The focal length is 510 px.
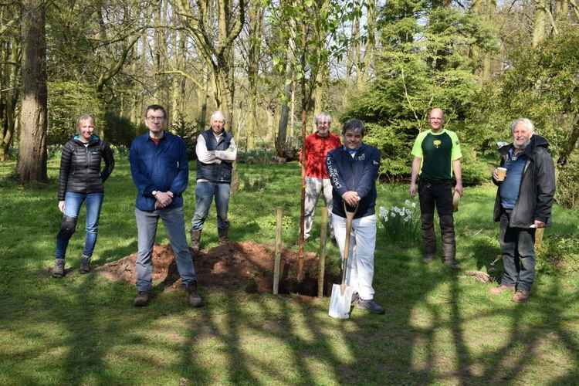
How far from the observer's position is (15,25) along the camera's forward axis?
16.6 metres

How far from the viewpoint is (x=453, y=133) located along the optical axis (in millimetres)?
6348

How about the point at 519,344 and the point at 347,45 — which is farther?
the point at 347,45

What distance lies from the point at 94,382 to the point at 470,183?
1532 centimetres

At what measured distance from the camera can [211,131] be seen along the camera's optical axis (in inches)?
259

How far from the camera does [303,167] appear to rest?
5.64 m

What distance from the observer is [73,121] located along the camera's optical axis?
825 inches

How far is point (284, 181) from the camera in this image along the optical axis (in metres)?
15.4

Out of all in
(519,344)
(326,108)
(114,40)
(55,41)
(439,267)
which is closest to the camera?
(519,344)

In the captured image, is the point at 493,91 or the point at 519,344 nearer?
the point at 519,344

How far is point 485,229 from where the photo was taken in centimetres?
928

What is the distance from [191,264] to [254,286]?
0.85 metres

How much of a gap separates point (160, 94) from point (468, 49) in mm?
19344

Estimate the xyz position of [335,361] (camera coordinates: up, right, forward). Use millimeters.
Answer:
(-1266, 345, 3822)

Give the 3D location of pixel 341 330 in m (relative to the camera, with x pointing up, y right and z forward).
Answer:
(-1.21, 0.46, 4.49)

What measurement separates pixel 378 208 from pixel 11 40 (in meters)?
16.3

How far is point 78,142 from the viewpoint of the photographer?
5676 millimetres

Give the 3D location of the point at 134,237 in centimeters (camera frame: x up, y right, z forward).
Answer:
(-69, -242, 795)

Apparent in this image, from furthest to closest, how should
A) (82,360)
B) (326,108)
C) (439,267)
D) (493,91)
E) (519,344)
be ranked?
(326,108)
(493,91)
(439,267)
(519,344)
(82,360)

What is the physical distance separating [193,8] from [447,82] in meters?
8.37

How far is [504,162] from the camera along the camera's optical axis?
5.51 meters

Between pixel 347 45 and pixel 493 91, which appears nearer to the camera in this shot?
pixel 347 45

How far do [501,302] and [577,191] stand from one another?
24.9 feet
